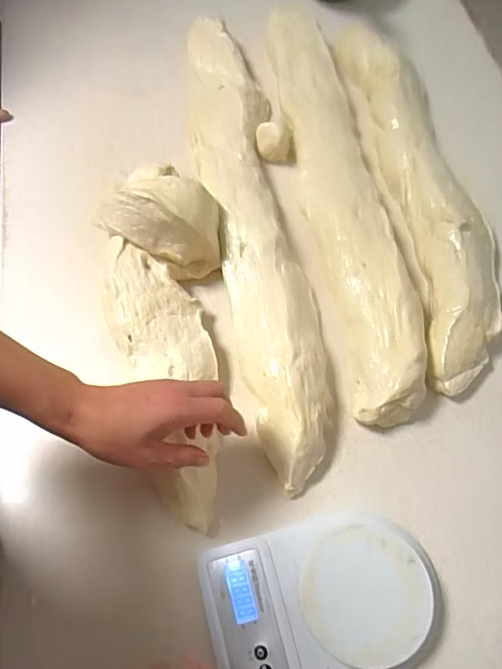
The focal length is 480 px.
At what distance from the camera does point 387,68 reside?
698 mm

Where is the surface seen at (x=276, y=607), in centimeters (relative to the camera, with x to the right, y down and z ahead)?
(2.3, 24.5, 41.3)

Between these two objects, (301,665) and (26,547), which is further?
(26,547)

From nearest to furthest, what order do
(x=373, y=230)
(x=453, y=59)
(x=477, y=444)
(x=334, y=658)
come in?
(x=334, y=658) < (x=477, y=444) < (x=373, y=230) < (x=453, y=59)

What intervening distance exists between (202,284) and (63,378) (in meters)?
0.258

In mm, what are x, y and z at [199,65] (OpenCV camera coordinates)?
(-74, -381, 733)

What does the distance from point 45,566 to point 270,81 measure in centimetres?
70.9

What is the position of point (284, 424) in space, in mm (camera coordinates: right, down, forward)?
(34, 90, 474)

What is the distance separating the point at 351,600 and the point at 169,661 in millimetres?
161

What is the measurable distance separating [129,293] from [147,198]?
0.099 metres

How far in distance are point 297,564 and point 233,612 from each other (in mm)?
72

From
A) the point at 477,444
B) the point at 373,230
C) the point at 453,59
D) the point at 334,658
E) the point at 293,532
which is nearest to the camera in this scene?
the point at 334,658

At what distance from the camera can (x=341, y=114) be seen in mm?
679

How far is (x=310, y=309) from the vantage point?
0.569 metres

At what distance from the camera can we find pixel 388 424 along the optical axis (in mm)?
503

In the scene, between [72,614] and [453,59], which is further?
[453,59]

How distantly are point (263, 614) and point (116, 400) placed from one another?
234mm

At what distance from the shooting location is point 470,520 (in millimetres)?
467

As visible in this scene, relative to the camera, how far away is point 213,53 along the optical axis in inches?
28.87

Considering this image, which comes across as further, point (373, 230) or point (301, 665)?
point (373, 230)

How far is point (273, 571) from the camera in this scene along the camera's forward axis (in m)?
0.426

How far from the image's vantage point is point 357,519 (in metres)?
0.440

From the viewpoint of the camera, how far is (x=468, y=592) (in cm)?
43.7
